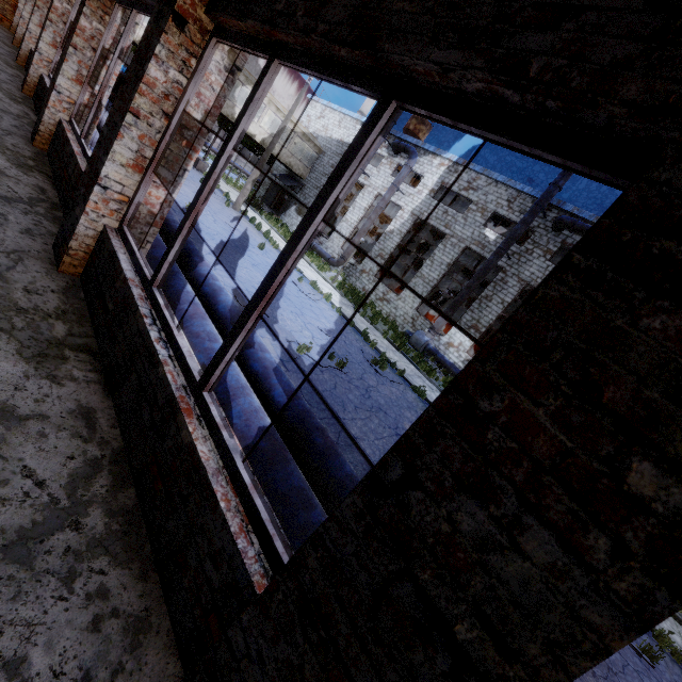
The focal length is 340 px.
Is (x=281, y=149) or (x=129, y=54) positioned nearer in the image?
(x=281, y=149)

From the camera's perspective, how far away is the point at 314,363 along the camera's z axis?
368 inches

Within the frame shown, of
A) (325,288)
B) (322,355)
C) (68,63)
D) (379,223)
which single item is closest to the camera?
(68,63)

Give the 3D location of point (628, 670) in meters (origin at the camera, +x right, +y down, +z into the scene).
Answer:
(5.52, 6.34, 6.55)

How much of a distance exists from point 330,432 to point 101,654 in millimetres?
5447

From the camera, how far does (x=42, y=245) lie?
387 centimetres

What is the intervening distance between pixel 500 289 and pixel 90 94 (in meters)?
19.6

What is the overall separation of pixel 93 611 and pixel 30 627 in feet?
0.78

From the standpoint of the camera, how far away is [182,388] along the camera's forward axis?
90.4 inches

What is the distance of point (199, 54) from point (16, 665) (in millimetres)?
4421

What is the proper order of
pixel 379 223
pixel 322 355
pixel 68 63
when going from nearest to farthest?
pixel 68 63
pixel 322 355
pixel 379 223

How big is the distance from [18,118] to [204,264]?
4993 millimetres

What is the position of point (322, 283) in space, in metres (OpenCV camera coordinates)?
(-1.10, -3.35, 20.06)

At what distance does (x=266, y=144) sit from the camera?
92.3ft

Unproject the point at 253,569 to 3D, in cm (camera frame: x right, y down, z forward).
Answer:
(-41, 106, 159)

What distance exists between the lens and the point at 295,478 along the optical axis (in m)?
3.20

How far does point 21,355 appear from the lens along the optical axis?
258 cm

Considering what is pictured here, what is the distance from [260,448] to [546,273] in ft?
65.7

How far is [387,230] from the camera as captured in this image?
1001 inches

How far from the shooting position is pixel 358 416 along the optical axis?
8.37 metres

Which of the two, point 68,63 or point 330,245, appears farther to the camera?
point 330,245

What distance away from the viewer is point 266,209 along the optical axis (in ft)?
109

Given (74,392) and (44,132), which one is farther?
(44,132)
